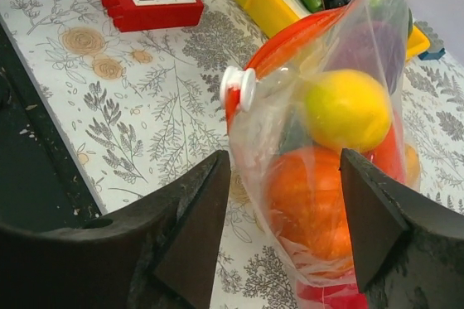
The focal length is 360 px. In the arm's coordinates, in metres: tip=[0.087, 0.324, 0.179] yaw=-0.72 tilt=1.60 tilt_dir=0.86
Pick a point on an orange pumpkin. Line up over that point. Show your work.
Orange pumpkin: at (304, 201)
Going straight down, the gripper lands at: (190, 279)
Error right in the picture ≈ 0.026 m
Error up in the picture ≈ 0.001 m
Picture right, in the arm's axes = (cos(yaw), sin(yaw)) = (cos(-0.72), sin(-0.72)) = (0.752, -0.659)
Picture up, in the arm's axes = (-sin(yaw), cos(yaw)) = (0.659, 0.752)
Move = error right * picture right + error up * picture up = 0.026 * (0.752, -0.659) + 0.001 * (0.659, 0.752) = (0.020, -0.016) m
Target = tip + move = (0.087, 0.324) + (0.020, -0.016) = (0.107, 0.308) m
Length of the move = sqrt(0.020^2 + (-0.016)^2) = 0.026 m
Already lined up (within 0.02 m)? 0.026 >= 0.02, so no
